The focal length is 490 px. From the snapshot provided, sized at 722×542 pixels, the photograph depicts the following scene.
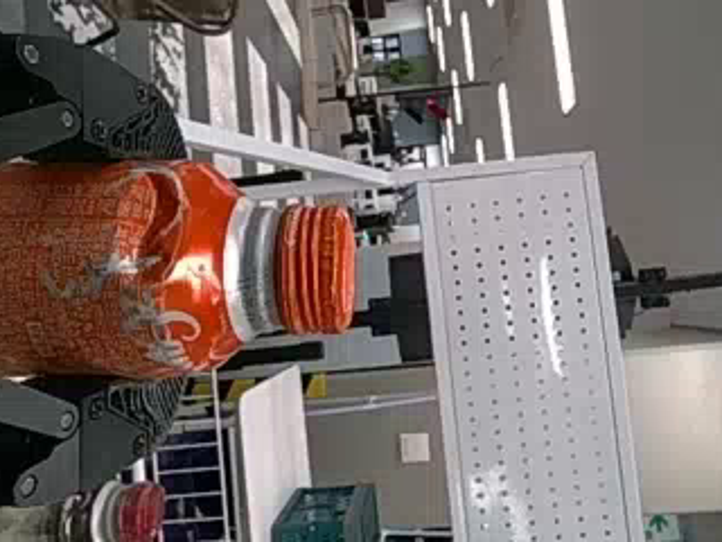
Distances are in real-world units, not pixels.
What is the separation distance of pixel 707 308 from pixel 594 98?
1800 mm

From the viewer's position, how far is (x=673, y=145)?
100.99 inches

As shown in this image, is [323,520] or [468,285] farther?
[323,520]

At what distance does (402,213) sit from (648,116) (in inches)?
241.79

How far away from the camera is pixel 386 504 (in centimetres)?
212.2

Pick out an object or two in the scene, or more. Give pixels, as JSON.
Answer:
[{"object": "orange bottle", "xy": [206, 265]}]

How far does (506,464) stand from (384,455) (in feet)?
5.68

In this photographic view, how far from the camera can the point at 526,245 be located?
20.26 inches

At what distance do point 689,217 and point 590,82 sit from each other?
5.044 ft

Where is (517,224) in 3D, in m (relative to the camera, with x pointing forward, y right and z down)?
(0.517, 0.166, -0.049)

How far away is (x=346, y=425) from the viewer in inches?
84.70

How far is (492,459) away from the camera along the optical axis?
0.51m

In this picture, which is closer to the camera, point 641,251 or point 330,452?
point 330,452

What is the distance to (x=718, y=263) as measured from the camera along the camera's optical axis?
7.424 ft

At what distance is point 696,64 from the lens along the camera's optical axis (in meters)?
2.32

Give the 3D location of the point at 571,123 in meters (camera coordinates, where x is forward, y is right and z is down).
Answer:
(3.939, 1.716, -1.202)

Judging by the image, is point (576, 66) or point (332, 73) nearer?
point (576, 66)

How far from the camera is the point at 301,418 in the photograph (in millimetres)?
1667
